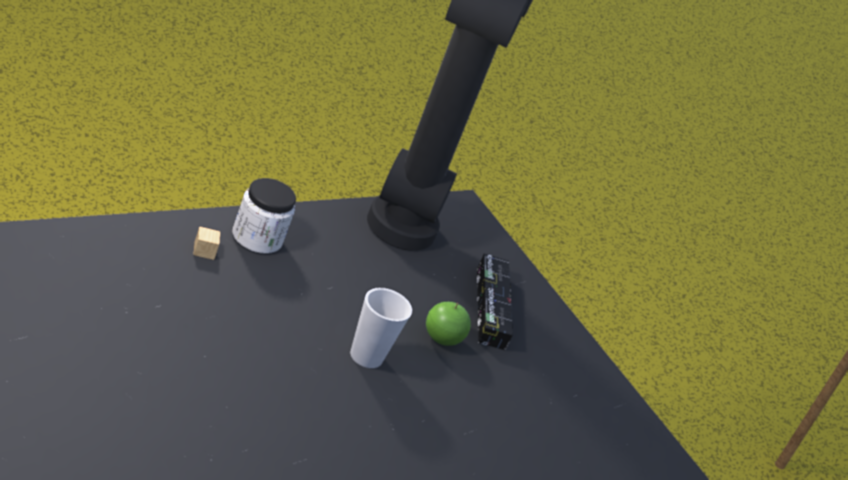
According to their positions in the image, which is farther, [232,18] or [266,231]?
[232,18]

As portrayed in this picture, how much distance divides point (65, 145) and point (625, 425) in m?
2.199

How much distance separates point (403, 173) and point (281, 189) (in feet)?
0.736

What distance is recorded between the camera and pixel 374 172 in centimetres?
479.6

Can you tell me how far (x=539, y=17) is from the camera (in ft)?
19.564

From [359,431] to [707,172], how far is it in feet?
10.609

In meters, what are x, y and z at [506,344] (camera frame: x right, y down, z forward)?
(0.134, 0.169, 2.715)

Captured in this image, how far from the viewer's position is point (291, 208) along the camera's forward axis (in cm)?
267.5

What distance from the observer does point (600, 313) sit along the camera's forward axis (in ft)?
15.161

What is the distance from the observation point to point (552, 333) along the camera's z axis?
2.806 metres

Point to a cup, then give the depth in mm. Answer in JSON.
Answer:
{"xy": [379, 326], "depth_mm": 2513}

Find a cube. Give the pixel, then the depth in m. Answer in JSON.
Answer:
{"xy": [206, 243], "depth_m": 2.631}

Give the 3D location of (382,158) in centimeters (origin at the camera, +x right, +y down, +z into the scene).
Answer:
(-12.1, -23.7, 487.0)

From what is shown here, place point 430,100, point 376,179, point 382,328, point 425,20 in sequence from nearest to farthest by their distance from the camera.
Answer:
1. point 382,328
2. point 430,100
3. point 376,179
4. point 425,20

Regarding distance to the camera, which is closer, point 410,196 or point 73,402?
point 73,402

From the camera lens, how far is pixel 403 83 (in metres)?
5.258

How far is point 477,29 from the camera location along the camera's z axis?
2525 millimetres

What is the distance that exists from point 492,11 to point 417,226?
1.611 ft

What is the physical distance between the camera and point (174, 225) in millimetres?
2687
